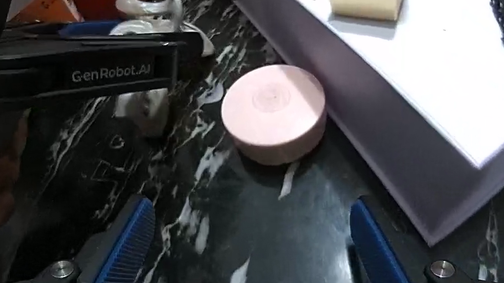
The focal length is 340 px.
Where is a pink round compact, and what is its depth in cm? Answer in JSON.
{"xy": [273, 110], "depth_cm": 15.5}
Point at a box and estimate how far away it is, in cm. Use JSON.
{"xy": [420, 88], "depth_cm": 16.6}
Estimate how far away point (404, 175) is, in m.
0.120
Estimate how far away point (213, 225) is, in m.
0.148
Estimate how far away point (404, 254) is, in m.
0.081
